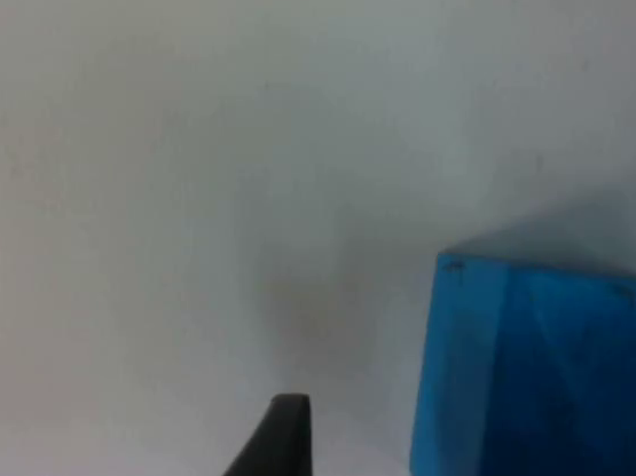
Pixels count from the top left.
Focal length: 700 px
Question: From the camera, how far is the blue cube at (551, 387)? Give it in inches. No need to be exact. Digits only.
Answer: 4

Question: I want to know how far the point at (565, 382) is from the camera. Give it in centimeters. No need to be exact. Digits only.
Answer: 11

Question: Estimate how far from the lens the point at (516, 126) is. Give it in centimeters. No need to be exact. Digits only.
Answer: 16

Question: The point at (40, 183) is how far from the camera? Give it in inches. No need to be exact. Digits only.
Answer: 6

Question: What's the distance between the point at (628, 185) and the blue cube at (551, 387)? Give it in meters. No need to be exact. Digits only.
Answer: 0.07

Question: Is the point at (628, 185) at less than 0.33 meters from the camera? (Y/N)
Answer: Y

